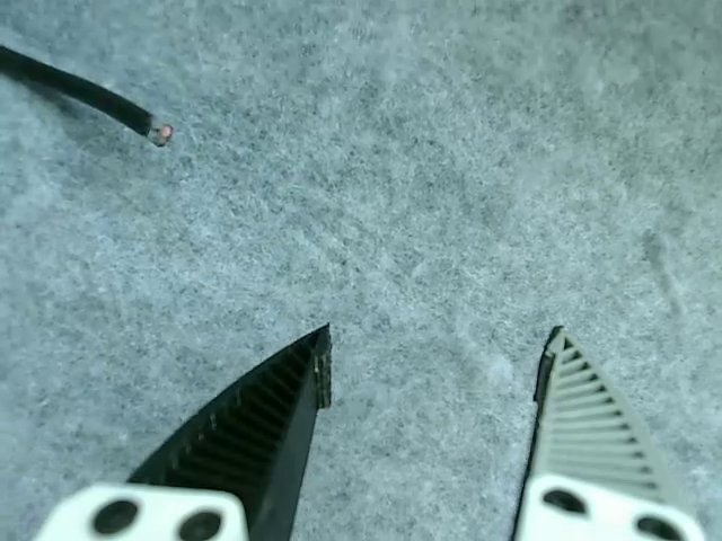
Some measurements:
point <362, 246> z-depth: 15.0 cm
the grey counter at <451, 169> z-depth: 14.9 cm
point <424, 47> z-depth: 14.1 cm
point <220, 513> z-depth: 7.2 cm
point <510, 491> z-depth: 17.7 cm
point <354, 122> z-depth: 14.2 cm
